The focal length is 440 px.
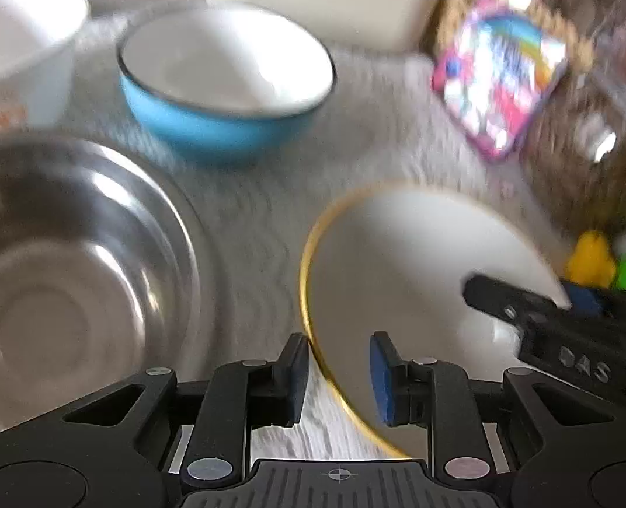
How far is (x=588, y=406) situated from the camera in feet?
0.234

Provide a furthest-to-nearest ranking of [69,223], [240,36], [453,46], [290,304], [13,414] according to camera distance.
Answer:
[453,46]
[240,36]
[290,304]
[69,223]
[13,414]

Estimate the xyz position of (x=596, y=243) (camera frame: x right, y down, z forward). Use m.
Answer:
(0.245, -0.007, 0.322)

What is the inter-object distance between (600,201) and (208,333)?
0.325 meters

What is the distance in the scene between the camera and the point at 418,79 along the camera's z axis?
429mm

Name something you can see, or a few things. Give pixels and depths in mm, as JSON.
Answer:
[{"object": "pink candy bag", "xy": [500, 79], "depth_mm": 370}, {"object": "steel bowl", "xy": [21, 271], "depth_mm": 209}, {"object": "blue bowl", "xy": [225, 79], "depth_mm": 321}]

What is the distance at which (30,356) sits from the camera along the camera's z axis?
0.632ft

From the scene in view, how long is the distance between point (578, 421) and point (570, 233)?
1.119 ft

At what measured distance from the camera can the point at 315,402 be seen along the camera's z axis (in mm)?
229

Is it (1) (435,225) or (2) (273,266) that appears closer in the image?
(1) (435,225)

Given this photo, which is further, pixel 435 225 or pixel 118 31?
pixel 118 31

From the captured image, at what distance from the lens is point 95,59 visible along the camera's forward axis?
327mm

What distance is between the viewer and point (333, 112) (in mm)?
366

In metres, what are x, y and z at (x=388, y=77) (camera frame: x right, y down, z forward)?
(0.076, -0.181, 0.418)

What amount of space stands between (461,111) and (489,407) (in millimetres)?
387

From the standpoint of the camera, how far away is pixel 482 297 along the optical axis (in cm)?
19.1

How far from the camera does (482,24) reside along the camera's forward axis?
14.50 inches

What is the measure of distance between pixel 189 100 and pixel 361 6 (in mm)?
204
